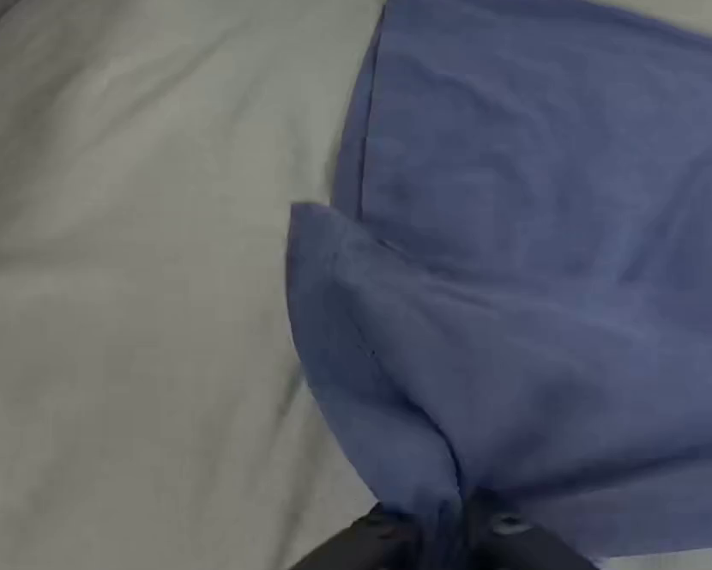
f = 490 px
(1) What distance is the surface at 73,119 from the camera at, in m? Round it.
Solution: 0.26
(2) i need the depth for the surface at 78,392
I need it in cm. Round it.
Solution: 18
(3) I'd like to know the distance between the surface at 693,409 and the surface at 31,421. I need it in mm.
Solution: 275
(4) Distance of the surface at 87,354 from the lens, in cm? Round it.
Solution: 19
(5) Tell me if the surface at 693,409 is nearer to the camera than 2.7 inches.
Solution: Nope
